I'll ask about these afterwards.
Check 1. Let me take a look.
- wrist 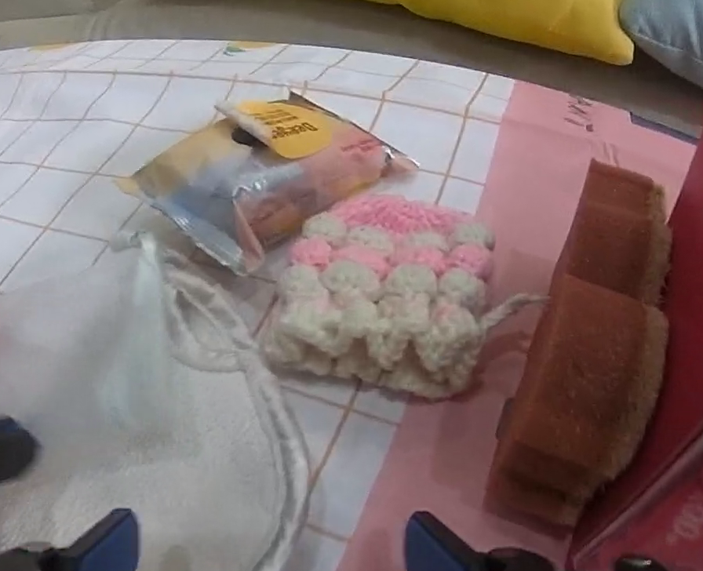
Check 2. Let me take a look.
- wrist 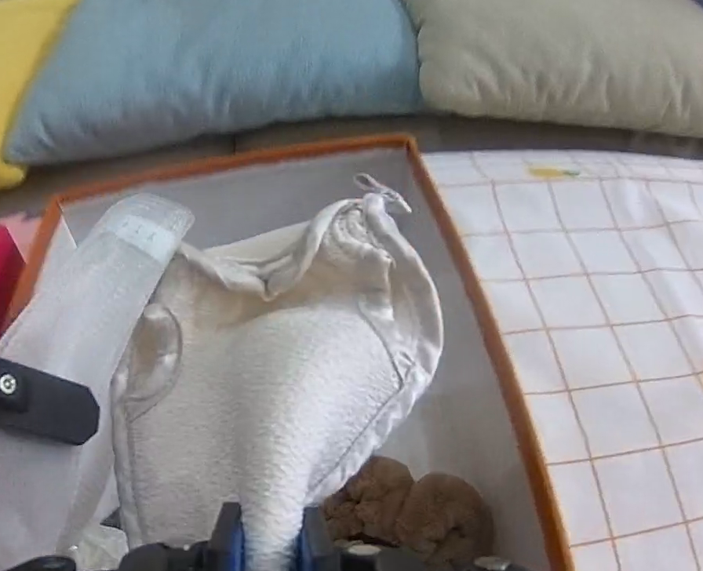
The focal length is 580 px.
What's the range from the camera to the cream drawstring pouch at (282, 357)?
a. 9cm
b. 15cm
b
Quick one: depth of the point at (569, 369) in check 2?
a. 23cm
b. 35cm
b
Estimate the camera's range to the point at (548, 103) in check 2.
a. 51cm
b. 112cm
a
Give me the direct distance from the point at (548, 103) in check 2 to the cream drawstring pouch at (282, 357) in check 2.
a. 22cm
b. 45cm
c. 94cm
b
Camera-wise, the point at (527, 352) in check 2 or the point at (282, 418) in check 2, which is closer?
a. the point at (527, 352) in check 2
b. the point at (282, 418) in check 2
b
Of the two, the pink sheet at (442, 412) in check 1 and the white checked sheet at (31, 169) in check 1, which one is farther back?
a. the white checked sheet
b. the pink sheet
a
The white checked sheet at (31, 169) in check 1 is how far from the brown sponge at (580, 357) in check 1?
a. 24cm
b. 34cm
b
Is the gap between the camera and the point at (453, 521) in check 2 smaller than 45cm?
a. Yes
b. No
a
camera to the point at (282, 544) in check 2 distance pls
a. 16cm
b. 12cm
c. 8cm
b
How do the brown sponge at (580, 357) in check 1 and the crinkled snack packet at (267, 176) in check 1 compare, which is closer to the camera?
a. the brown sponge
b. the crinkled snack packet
a
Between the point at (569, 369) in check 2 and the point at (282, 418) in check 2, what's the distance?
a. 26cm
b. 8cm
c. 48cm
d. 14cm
a
